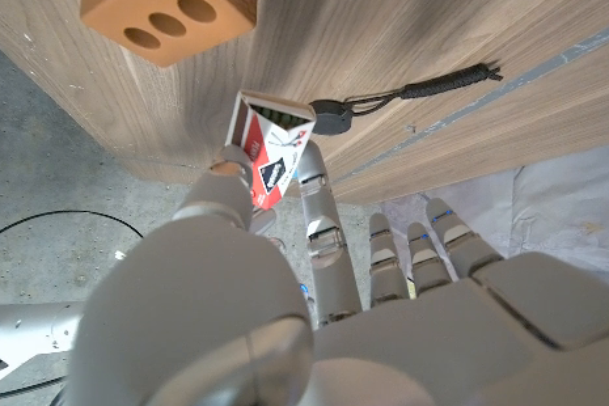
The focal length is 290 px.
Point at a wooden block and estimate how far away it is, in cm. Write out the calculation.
Pixel: (168, 22)
Endpoints: (88, 26), (254, 26)
Size in the image = 254 - 88 = 166 px
Real size ≈ 10.7 cm
Distance = focal length × real size / size in the image = 290 × 10.7 / 166 = 18.7 cm
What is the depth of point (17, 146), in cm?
71.5
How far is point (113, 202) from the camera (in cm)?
79.1
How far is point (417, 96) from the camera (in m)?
0.308
